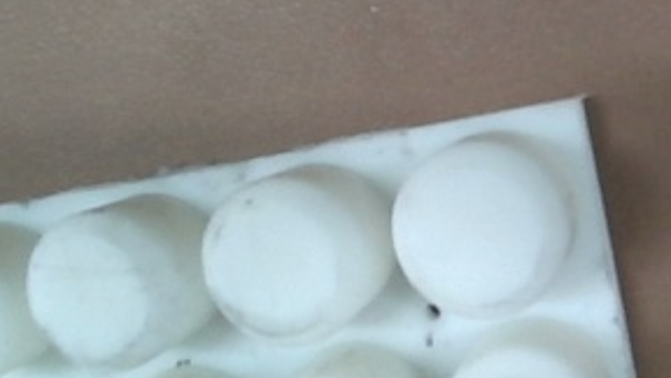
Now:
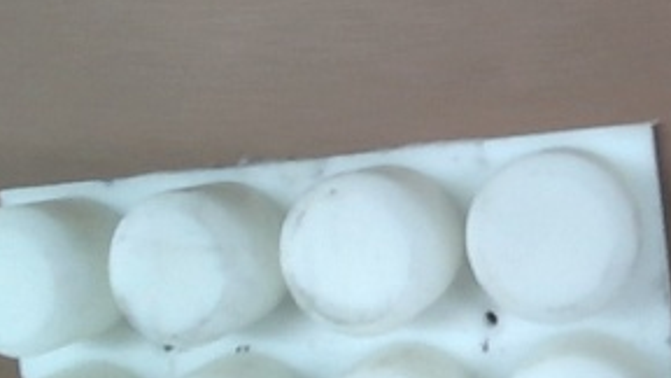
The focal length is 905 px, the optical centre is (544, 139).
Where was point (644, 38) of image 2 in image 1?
out of view
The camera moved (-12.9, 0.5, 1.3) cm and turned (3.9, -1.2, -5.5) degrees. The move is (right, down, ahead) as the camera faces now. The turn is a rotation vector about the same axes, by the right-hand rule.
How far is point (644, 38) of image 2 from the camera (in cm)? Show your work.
In image 1: out of view, so can't triangulate
Estimated depth ≈ 15.7 cm
